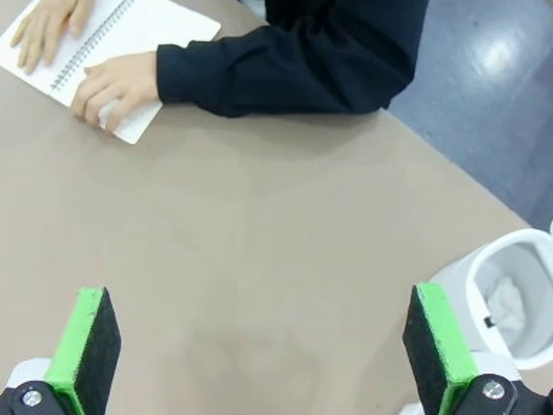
Prompt: What's the camera depth reading for pixel (x=84, y=30) (centimeters)? Number only.
Response: 66.9

Prompt: Say the depth of pixel (x=365, y=120). Measure in centimeters. Number only.
Response: 65.8

Prompt: Check: pixel (x=475, y=332) nearer than 80 centimeters to camera? True or false?
Response: True.

Prompt: Work out how far pixel (x=395, y=253) is from the camera's viewpoint. Measure in centimeters. Number only.
Response: 61.0

Prompt: Guess how far pixel (x=312, y=113) is from the lens. Measure in centimeters. Number only.
Response: 65.5

Prompt: Estimate the camera's range to pixel (x=502, y=290). Measure in centimeters. Number only.
Response: 57.8

